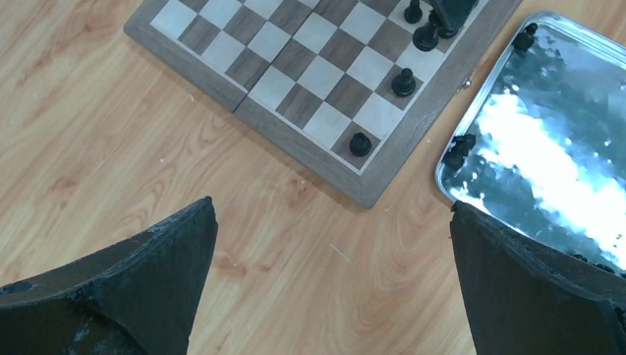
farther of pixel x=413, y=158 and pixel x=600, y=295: pixel x=413, y=158
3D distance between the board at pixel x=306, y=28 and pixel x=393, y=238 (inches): 7.8
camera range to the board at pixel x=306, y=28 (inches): 14.6
